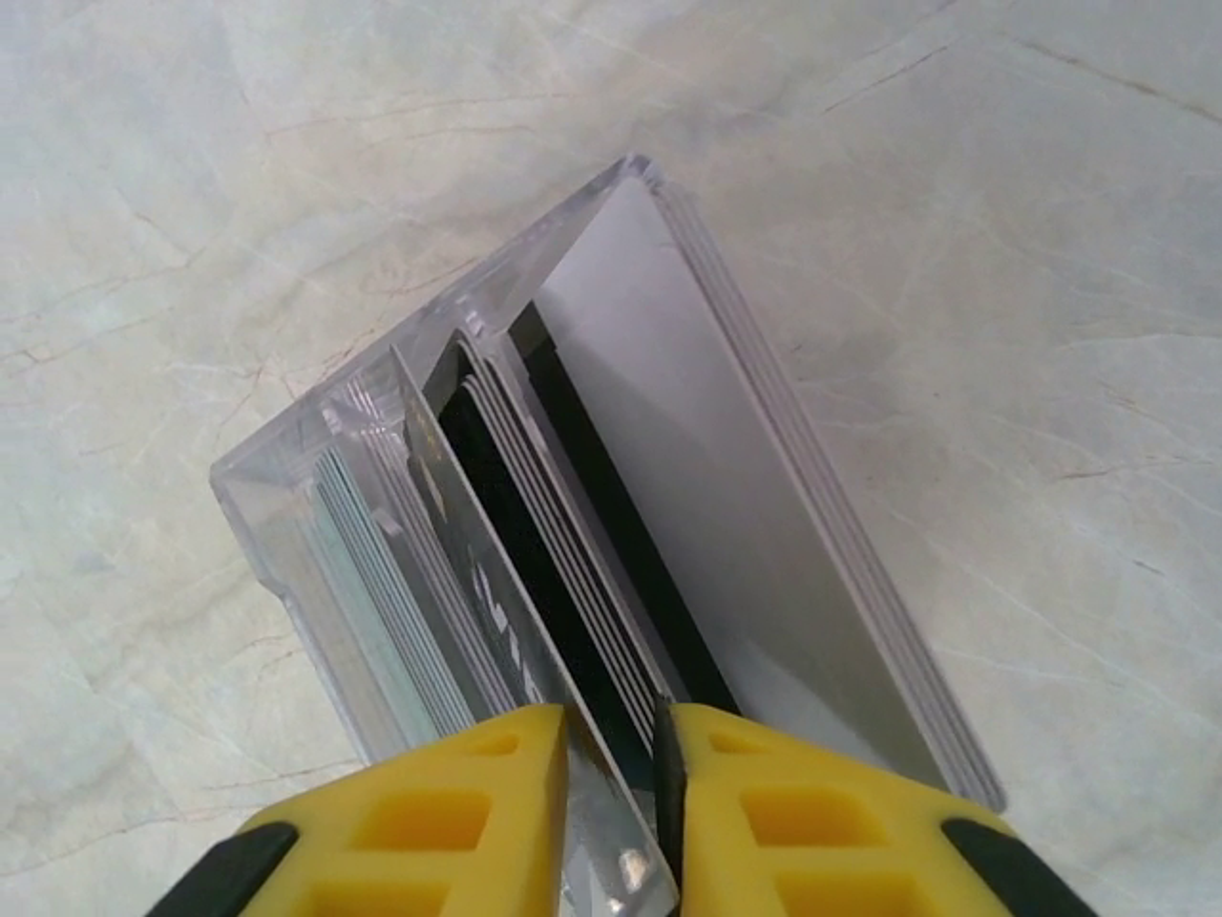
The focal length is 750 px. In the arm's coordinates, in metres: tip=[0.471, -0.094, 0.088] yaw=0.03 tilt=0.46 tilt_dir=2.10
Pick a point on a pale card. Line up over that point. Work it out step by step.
Pale card: at (615, 849)
Spot straight below the gripper: (635, 702)
Gap right in the image ≈ -0.002 m
Gap up in the image ≈ -0.019 m
Image right, in the arm's axes = (cos(yaw), sin(yaw)) = (cos(0.03), sin(0.03)) = (1.000, 0.030)
Image up, in the arm's axes = (-sin(yaw), cos(yaw)) = (-0.030, 1.000)
Move = gap right × image right + gap up × image up = -0.002 × (1.000, 0.030) + (-0.019) × (-0.030, 1.000) = (-0.001, -0.019) m
Target = tip + move = (0.471, -0.094) + (-0.001, -0.019) = (0.470, -0.113) m
Length of the move = √((-0.001)² + (-0.019)²) = 0.019 m
Lined up before the move (within 0.02 m)? 0.019 < 0.02, so yes
